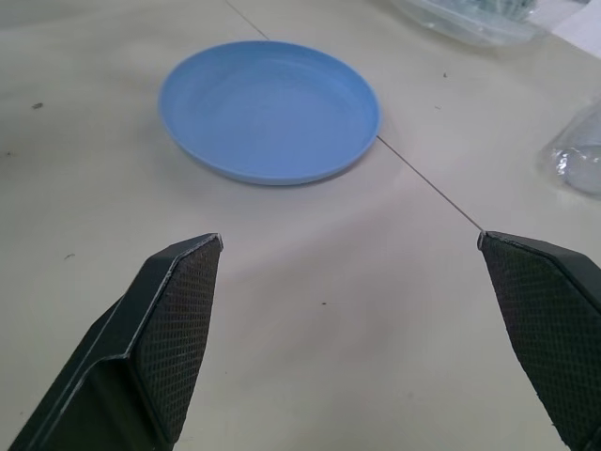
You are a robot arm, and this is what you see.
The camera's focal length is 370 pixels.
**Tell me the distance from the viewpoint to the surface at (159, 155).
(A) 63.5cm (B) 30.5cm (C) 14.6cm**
(B) 30.5cm

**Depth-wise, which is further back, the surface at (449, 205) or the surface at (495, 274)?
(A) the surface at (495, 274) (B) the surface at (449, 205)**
(B) the surface at (449, 205)

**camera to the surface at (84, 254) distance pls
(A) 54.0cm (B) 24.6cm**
(B) 24.6cm

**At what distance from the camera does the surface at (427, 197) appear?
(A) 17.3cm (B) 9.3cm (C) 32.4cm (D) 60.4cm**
(C) 32.4cm

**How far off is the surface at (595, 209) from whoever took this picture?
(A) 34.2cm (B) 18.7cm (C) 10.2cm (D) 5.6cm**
(A) 34.2cm

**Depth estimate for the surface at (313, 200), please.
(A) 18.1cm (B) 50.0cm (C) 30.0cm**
(C) 30.0cm

